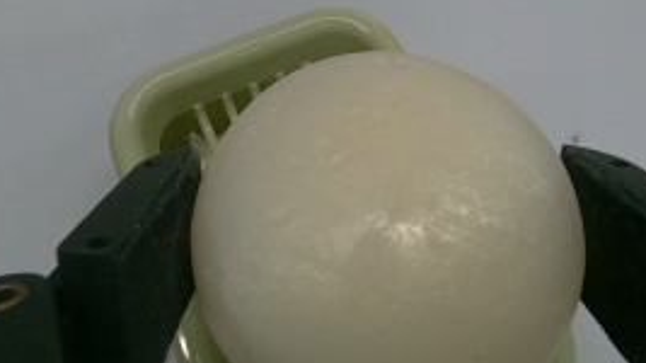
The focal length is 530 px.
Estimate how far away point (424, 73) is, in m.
0.087
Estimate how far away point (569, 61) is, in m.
0.186
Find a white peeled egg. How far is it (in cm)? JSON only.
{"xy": [390, 238], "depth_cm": 7.3}
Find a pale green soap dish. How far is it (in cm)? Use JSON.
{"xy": [182, 102], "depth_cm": 15.1}
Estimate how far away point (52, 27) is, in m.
0.189
